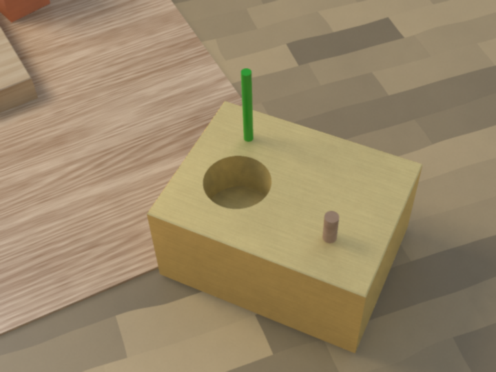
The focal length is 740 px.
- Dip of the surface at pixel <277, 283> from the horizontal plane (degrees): 90
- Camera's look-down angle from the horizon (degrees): 51
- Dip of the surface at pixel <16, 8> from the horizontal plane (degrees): 90
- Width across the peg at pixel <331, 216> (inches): 0.2
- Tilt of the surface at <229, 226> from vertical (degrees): 90
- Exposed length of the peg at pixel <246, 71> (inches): 1.5
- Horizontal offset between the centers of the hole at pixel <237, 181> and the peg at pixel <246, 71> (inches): 1.0
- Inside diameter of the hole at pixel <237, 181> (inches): 1.1
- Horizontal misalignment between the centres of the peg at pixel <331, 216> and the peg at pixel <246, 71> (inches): 2.4
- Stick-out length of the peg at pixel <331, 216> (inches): 0.5
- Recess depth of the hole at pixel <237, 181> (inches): 0.8
